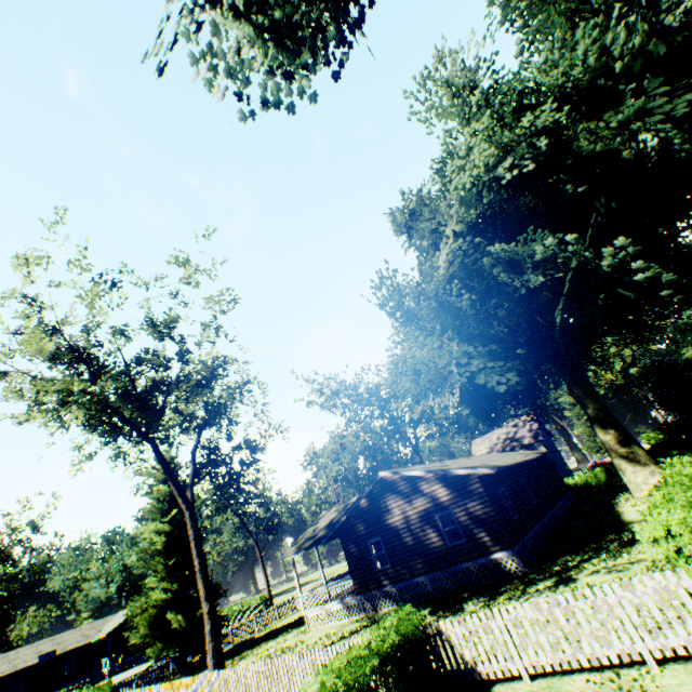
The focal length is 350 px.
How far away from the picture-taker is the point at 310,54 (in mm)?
6801

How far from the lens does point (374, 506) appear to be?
21266 mm

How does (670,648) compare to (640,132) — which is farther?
(640,132)

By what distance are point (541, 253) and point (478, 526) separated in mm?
13670

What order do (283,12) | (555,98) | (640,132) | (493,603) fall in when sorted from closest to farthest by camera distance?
(283,12) < (493,603) < (640,132) < (555,98)

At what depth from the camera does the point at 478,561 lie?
17047 mm

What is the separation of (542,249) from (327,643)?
72.4 ft

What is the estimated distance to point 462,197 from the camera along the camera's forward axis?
17734 millimetres

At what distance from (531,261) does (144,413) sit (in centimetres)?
2128

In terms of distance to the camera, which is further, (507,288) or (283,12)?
(507,288)

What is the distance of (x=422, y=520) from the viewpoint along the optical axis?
63.2ft

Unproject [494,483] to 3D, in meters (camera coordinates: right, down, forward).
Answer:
(8.25, 7.65, 19.20)

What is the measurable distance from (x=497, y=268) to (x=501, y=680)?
50.1 ft

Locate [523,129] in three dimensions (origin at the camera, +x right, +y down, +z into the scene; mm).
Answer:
(8506, -10368, 16547)

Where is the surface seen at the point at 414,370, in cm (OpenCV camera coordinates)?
(535, 190, 2697)

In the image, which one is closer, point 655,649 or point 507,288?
point 655,649

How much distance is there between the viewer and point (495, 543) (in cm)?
1683

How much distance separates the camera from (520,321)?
64.6ft

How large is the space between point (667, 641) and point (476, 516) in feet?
37.9

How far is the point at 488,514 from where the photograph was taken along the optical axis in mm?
17266

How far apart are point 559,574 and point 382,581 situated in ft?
33.0

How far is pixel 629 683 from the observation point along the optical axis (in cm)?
632

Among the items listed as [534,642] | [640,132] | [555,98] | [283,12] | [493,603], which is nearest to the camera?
[283,12]
